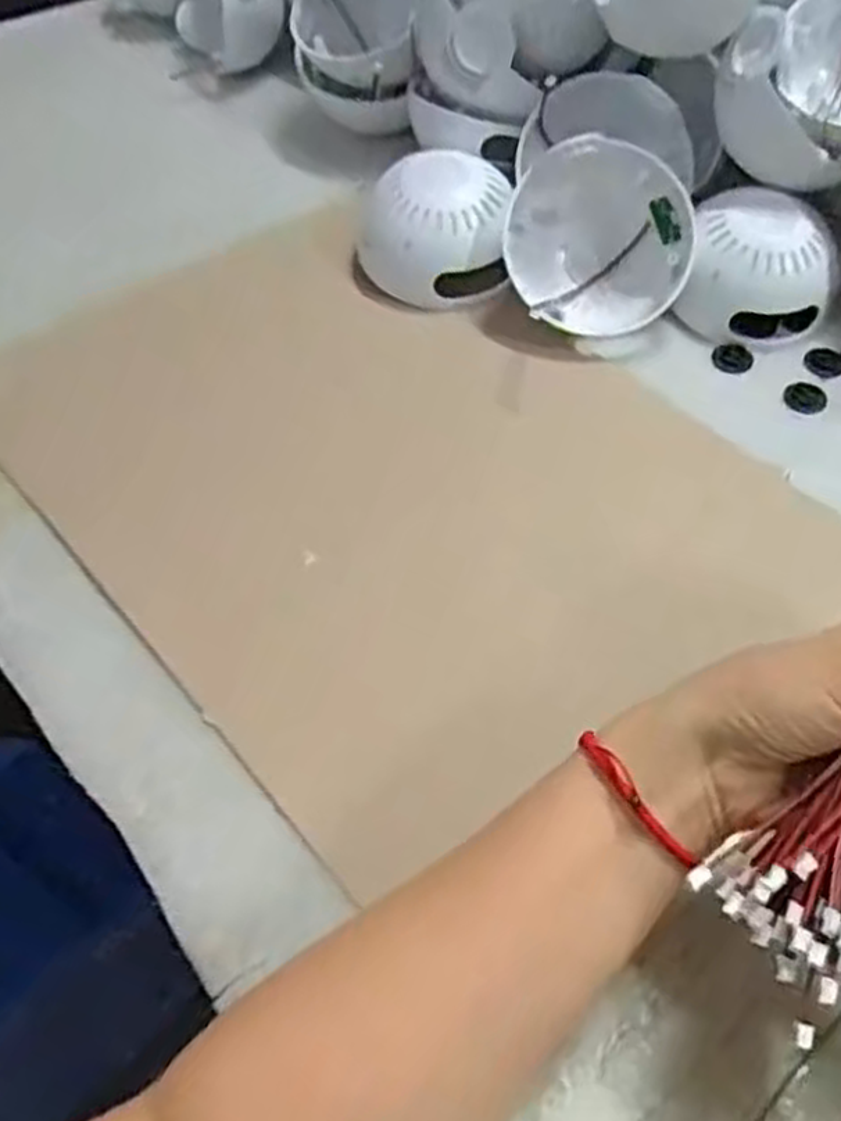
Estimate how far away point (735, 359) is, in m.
0.632
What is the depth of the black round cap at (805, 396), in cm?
61.0
